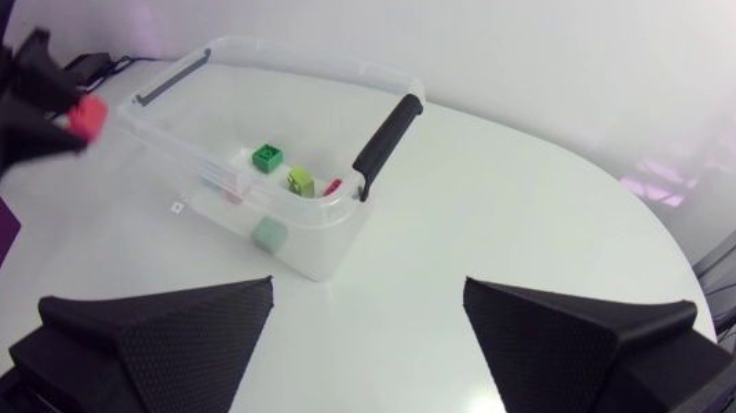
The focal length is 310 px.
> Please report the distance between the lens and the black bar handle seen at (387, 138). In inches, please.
8.9 inches.
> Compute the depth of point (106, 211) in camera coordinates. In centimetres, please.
36.7 centimetres.
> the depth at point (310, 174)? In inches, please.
16.9 inches.
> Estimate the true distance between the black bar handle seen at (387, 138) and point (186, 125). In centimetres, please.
27.9 centimetres.
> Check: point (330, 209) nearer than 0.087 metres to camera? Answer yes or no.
No.
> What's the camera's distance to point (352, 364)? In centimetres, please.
28.9 centimetres.
